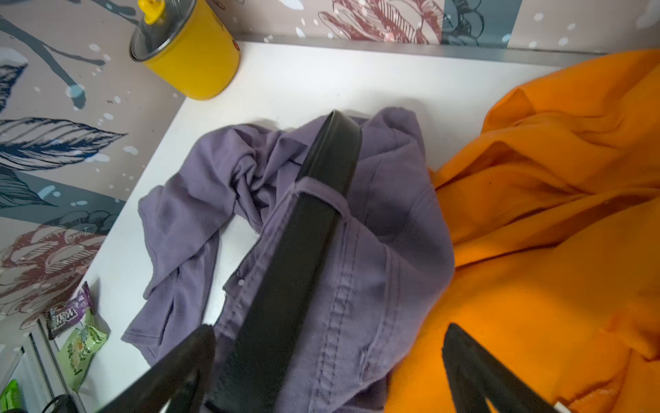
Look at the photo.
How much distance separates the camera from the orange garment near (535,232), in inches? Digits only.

7.3

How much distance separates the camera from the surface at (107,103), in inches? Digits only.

19.3

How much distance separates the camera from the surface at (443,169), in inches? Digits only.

8.8

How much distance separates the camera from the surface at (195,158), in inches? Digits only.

14.6

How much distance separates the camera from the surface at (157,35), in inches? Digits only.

15.9

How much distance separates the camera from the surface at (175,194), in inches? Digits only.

14.7

